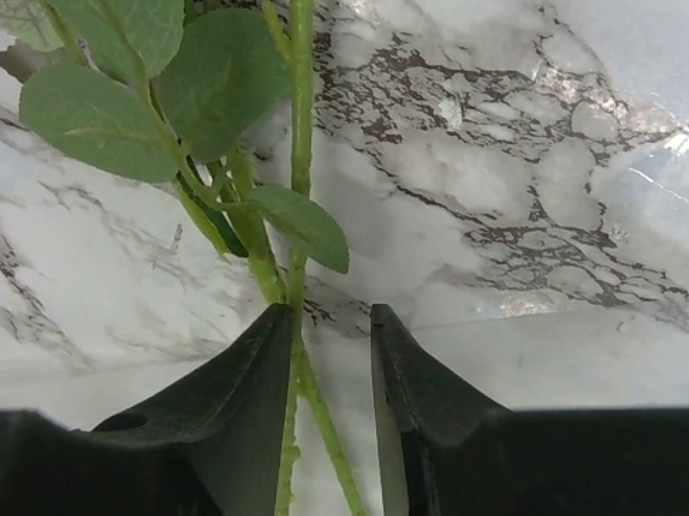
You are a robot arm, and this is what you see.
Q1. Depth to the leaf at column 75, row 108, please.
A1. ~12.0 cm

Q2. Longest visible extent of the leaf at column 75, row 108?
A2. ~3.3 cm

